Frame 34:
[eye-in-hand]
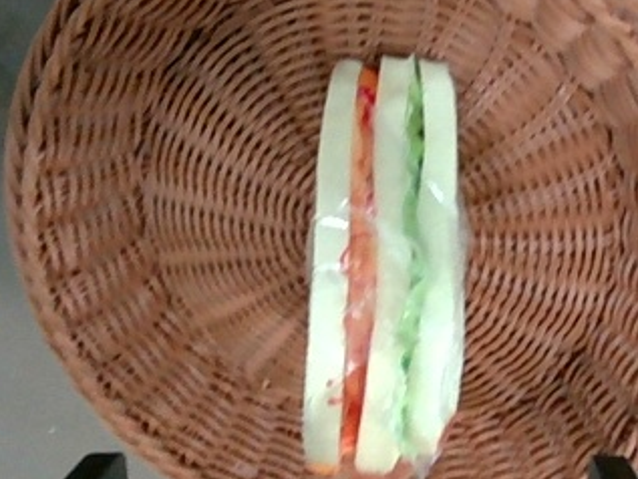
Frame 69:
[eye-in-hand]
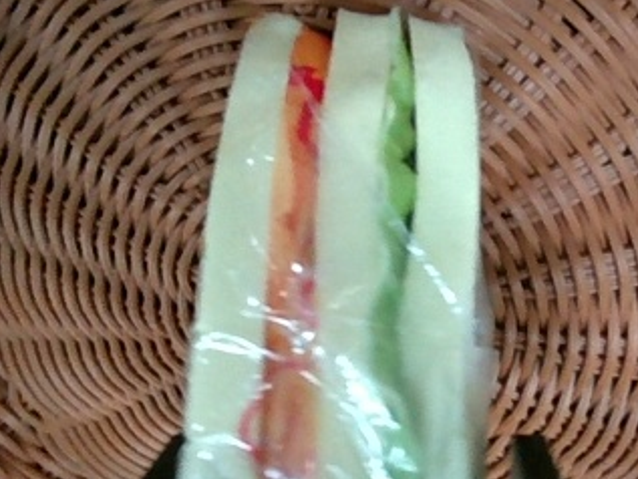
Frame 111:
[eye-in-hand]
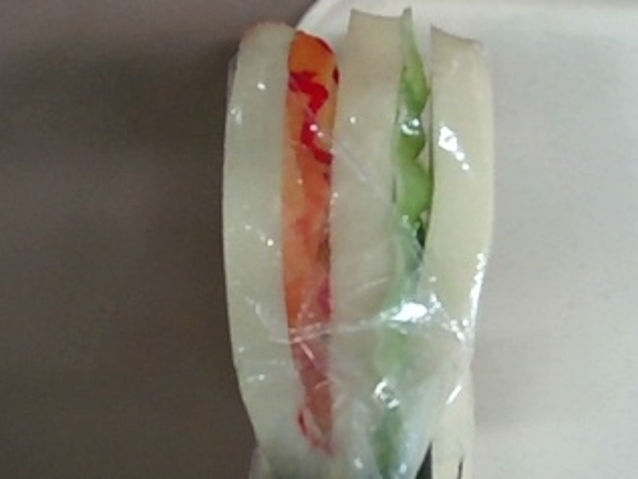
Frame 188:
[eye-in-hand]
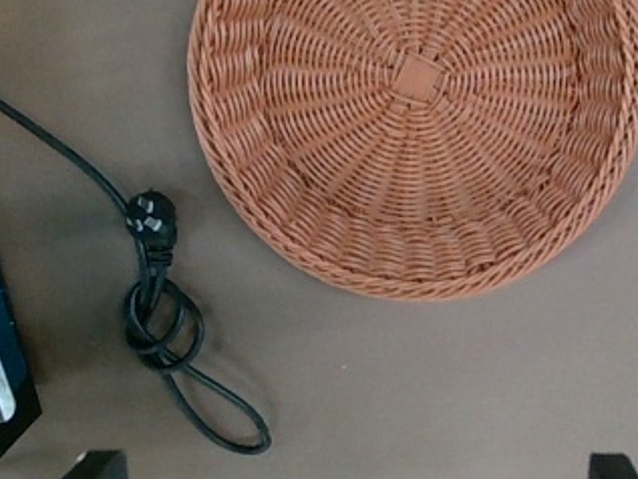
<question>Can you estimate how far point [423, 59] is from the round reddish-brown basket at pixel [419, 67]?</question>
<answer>0.006 metres</answer>
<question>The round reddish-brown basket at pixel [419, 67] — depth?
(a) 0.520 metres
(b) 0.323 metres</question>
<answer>a</answer>
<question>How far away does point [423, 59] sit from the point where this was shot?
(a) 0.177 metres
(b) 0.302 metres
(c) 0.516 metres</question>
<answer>c</answer>
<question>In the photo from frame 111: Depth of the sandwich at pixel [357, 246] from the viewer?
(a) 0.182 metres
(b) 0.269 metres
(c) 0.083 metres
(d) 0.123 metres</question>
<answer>d</answer>
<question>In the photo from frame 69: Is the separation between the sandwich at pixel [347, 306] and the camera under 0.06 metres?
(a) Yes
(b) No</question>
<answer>b</answer>
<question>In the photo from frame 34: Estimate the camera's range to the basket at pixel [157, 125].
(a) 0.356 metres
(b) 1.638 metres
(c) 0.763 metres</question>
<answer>a</answer>
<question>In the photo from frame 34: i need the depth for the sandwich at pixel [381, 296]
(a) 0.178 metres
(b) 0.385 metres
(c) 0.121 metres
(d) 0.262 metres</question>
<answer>d</answer>
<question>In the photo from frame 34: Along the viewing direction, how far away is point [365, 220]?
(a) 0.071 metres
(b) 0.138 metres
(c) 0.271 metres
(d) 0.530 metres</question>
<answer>c</answer>
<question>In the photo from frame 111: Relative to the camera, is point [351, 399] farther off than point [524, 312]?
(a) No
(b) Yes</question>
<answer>a</answer>
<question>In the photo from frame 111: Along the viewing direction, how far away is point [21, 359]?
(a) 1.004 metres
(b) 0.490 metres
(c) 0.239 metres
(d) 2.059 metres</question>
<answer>c</answer>
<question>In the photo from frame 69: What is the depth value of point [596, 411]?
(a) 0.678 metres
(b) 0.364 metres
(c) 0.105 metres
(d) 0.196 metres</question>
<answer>d</answer>
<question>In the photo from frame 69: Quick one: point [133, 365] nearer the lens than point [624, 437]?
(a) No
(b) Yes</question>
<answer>a</answer>
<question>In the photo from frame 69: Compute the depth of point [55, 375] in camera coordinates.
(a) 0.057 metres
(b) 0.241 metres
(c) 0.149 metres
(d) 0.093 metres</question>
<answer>b</answer>
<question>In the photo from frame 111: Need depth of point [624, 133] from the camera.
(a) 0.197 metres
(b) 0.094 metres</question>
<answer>a</answer>
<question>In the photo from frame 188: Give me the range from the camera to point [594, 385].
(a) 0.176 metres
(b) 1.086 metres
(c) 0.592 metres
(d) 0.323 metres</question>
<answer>c</answer>
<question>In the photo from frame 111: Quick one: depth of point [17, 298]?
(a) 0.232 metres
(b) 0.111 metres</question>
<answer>a</answer>
